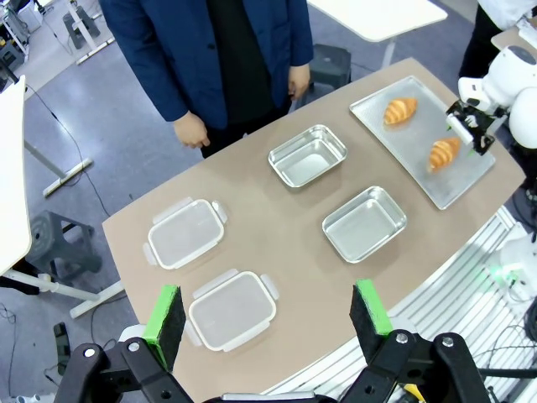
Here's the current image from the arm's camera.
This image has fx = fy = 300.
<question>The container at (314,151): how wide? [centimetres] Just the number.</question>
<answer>12.2</answer>
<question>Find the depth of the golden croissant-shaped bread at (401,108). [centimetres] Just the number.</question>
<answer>80.4</answer>
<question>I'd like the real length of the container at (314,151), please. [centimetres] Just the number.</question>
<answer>18.2</answer>
